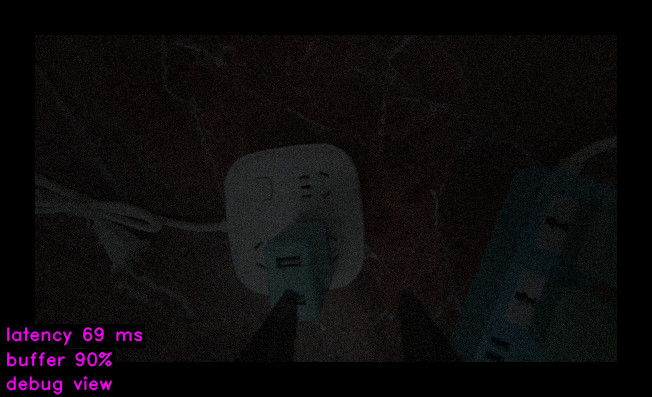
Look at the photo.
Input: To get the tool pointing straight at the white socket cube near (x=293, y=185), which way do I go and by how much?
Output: 35 mm to the left, then 8 mm up
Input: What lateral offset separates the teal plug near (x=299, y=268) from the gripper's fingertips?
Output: 22 mm to the left
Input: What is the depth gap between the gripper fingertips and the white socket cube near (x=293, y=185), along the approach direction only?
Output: 77 mm
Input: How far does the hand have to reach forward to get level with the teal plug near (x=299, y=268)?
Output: 19 mm
